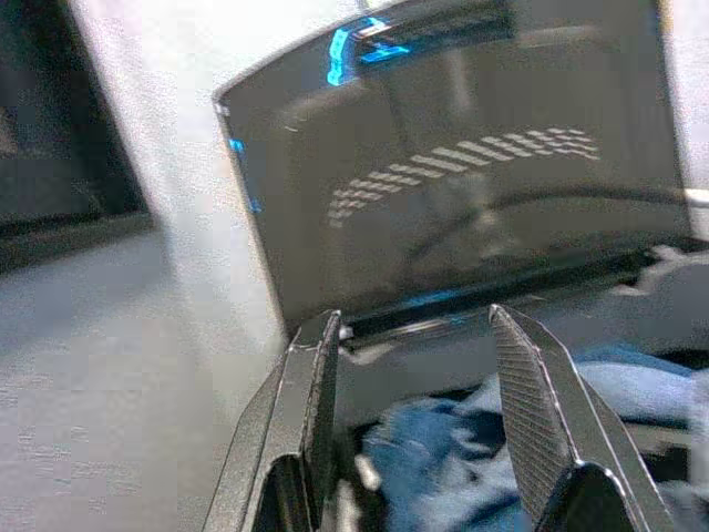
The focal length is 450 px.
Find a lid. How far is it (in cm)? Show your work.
Pixel: (434, 150)
Edges: (249, 194), (667, 91)
Span in the image = √((667 - 249)² + (194 - 91)²) = 431 px
Real span ≈ 41.5 cm
Distance from the camera = focal length × real span / span in the image = 450 × 41.5 / 431 = 43.3 cm
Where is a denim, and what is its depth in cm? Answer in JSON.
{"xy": [439, 454], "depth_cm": 32.4}
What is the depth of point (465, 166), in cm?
44.8
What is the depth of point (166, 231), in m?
0.60
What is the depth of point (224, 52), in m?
0.54
